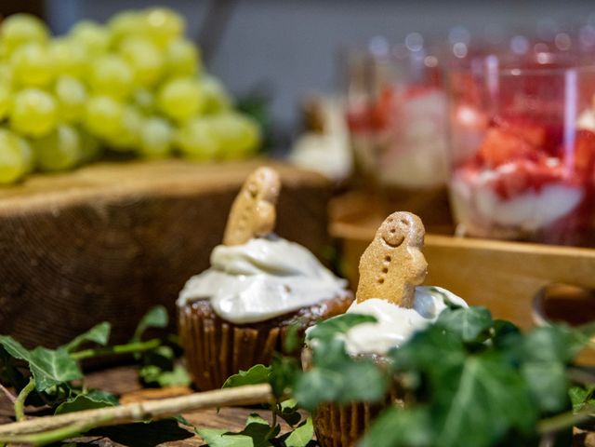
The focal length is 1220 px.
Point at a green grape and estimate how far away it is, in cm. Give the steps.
Location: (58, 149)
Edge pixels: (36, 160), (79, 138)
Size in the image = √((79 - 36)² + (160 - 138)²) = 48 px
Physical size ≈ 2.2 cm
Depth = focal length × physical size / size in the image = 1220 × 2.2 / 48 = 55.9 cm
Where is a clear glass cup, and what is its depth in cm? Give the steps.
Location: (398, 116)
Edge pixels: (383, 40), (409, 191)
Size in the image = √((409 - 383)² + (191 - 40)²) = 153 px
Physical size ≈ 7.8 cm
Depth = focal length × physical size / size in the image = 1220 × 7.8 / 153 = 62.2 cm
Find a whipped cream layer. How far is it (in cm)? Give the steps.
Location: (261, 281)
Edge pixels: (181, 291), (343, 279)
Size in the image = √((343 - 181)² + (291 - 279)²) = 162 px
Physical size ≈ 6.5 cm
Depth = focal length × physical size / size in the image = 1220 × 6.5 / 162 = 49.0 cm
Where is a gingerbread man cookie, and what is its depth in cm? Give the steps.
Location: (393, 261)
Edge pixels: (382, 298), (409, 212)
Size in the image = √((409 - 382)² + (298 - 212)²) = 90 px
Physical size ≈ 3.1 cm
Depth = focal length × physical size / size in the image = 1220 × 3.1 / 90 = 42.0 cm
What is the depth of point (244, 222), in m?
0.499
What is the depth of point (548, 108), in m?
0.506
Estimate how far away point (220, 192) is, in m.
0.563
